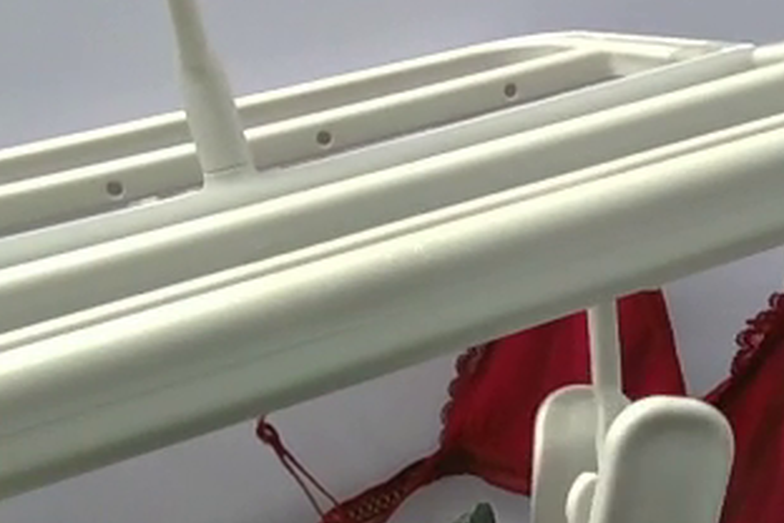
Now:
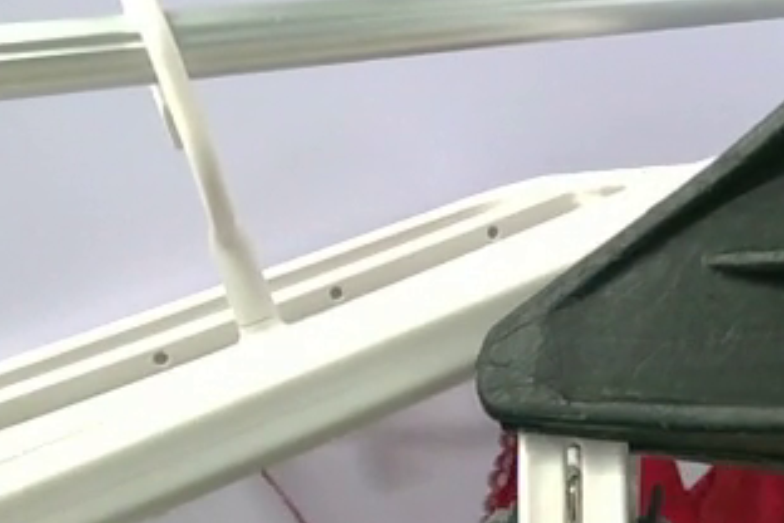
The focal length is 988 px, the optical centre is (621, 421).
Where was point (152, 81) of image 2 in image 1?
out of view
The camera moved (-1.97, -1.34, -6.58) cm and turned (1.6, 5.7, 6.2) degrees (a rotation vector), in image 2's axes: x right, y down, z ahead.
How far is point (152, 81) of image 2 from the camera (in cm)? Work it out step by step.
In image 1: out of view, so can't triangulate
Estimated depth ~ 28.5 cm
